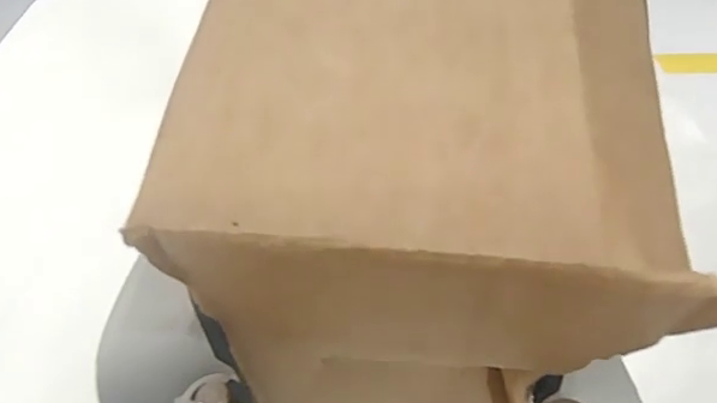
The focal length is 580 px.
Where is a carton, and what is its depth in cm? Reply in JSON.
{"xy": [404, 122], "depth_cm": 7.8}
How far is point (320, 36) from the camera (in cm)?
8.7
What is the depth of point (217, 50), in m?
0.087
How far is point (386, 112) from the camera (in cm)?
7.9
